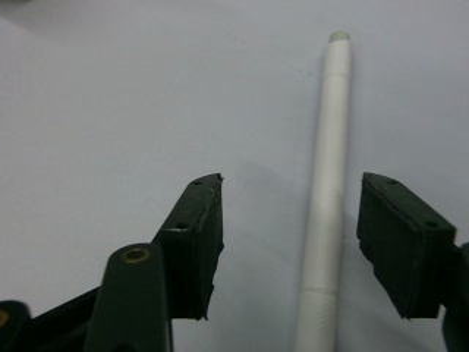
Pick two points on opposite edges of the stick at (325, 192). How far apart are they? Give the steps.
Physical size ≈ 1.2 cm
Opposite edges: (312, 191), (344, 194)
Size in the image = √((344 - 312)² + (194 - 191)²) = 32 px
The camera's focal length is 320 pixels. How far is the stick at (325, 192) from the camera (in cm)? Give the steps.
Depth = focal length · physical size / size in the image = 320 · 1.2 / 32 = 12.0 cm
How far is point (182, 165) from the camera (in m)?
0.14
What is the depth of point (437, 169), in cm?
13.0
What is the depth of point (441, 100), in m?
0.14
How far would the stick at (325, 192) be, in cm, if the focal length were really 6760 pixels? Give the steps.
Depth = focal length · physical size / size in the image = 6760 · 1.2 / 32 = 253.5 cm
